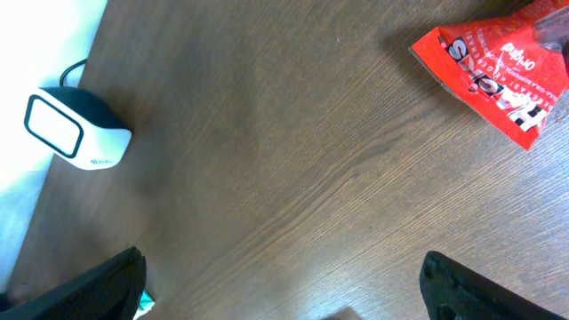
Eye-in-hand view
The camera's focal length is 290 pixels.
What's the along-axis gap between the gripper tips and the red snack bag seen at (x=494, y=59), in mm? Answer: 149 mm
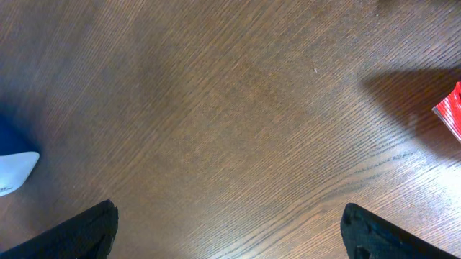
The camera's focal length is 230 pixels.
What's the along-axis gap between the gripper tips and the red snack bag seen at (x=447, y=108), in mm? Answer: 75 mm
